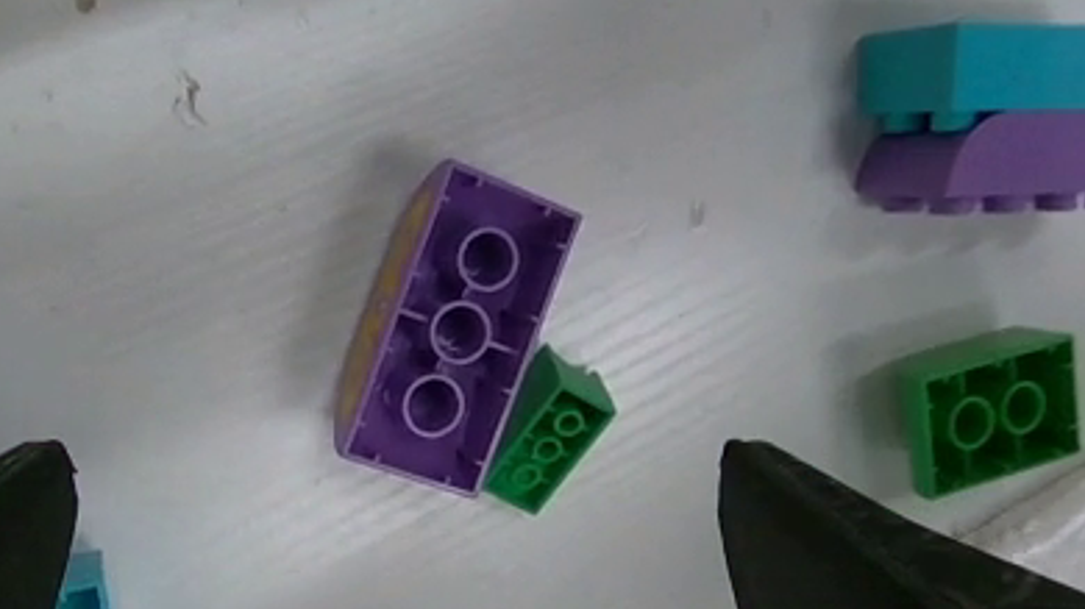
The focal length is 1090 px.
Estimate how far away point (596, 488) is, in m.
0.262
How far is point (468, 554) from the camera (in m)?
0.254
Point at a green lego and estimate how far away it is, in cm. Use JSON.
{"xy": [989, 401], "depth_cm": 26.9}
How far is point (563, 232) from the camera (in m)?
0.227
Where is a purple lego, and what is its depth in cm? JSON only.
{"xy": [474, 260], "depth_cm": 23.4}
